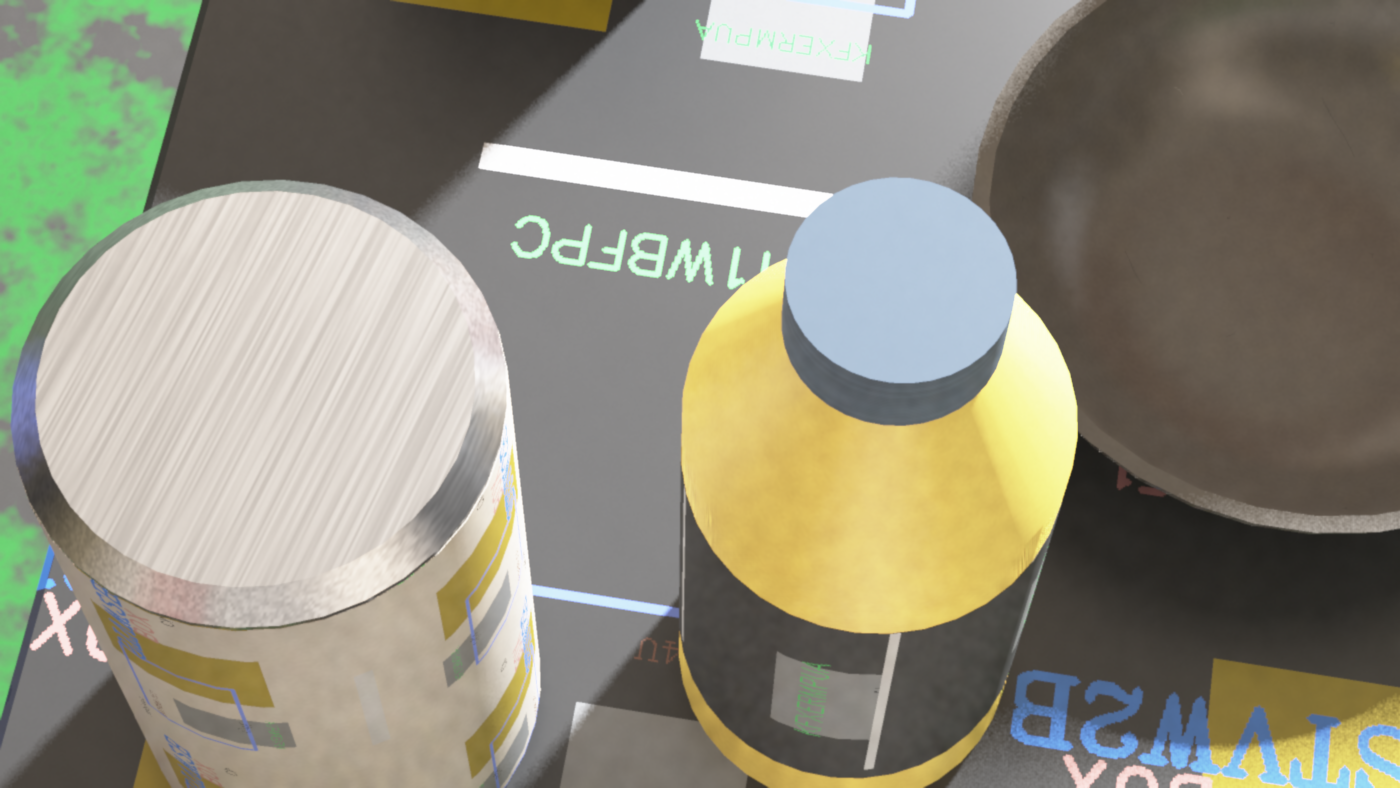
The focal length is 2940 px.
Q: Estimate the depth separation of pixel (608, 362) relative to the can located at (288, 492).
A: 144 mm
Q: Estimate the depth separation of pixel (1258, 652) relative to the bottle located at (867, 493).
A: 108 mm
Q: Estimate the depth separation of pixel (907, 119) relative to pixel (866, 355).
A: 173 mm
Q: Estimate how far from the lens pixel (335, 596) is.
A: 379 mm
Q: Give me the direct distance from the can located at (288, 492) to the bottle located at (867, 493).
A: 77 mm
